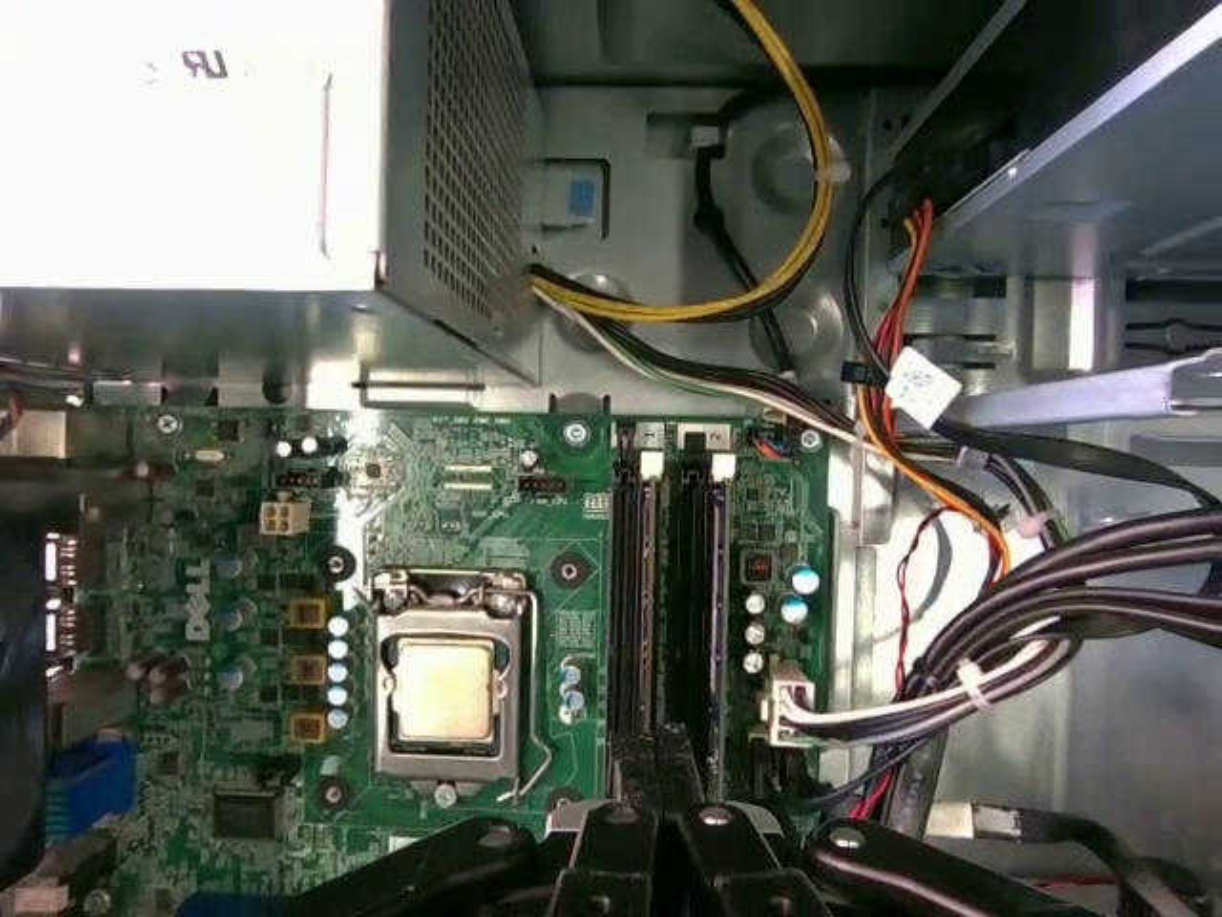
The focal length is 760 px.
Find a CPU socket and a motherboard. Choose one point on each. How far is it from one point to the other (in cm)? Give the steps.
CPU socket: at (447, 631), depth ≈ 23.5 cm
Motherboard: at (358, 631), depth ≈ 24.0 cm
Difference across the image ≈ 3.0 cm
Depth difference = 24.0 - 23.5 = 0.5 cm
Total distance = √(difference across the image² + depth difference²) = √(3.0² + 0.5²) = 3.0 cm
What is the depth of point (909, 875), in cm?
9.2
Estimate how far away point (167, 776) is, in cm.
24.5
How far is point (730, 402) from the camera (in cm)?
23.9
